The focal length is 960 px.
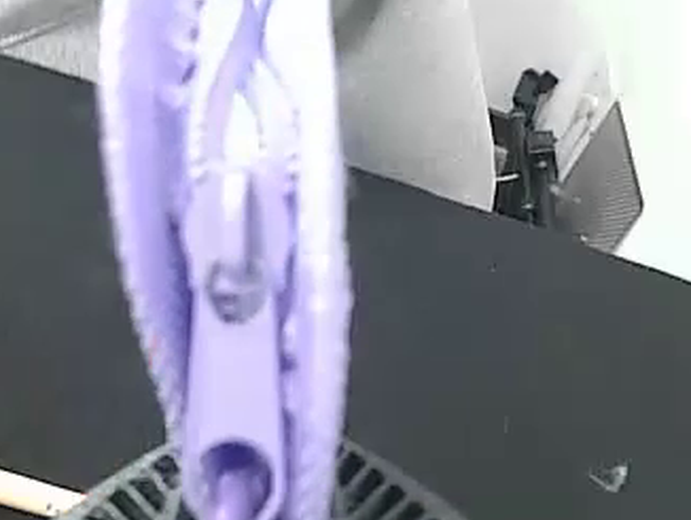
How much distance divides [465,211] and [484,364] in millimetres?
118

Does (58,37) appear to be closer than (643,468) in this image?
No

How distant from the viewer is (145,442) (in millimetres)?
392

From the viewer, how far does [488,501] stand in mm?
417

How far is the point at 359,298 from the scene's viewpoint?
48.5cm

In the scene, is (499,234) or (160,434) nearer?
(160,434)

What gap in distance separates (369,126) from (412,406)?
244mm

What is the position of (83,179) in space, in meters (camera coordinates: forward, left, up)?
(0.493, 0.135, 0.042)

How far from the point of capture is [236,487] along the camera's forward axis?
0.324 feet

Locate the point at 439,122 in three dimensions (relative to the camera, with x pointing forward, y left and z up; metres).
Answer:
(0.634, -0.062, 0.091)

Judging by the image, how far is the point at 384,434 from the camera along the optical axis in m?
0.428

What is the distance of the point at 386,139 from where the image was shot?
63.2 cm

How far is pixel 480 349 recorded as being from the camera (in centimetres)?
48.2

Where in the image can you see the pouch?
(229, 183)

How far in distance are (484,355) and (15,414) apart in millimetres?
225

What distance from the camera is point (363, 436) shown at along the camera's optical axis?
16.69 inches

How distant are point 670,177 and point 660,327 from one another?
653 millimetres

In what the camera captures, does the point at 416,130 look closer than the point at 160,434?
No
